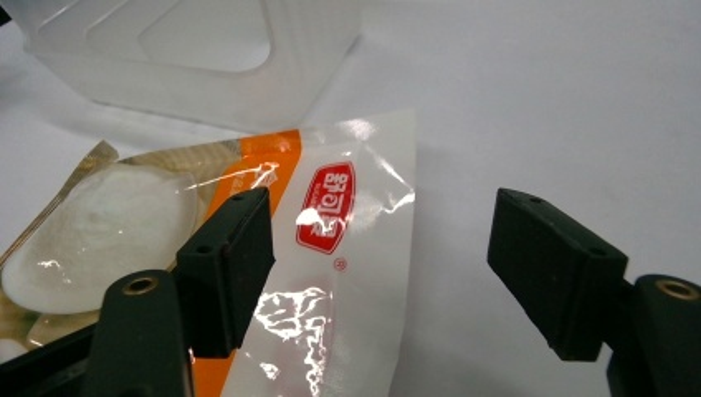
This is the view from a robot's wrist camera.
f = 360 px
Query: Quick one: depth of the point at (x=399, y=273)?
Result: Estimated at 0.148 meters.
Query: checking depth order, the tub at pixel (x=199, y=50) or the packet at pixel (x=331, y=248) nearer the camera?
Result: Closer: the packet
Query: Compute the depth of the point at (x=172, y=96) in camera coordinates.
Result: I'd say 0.227 meters.
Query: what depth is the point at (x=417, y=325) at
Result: 0.148 meters.
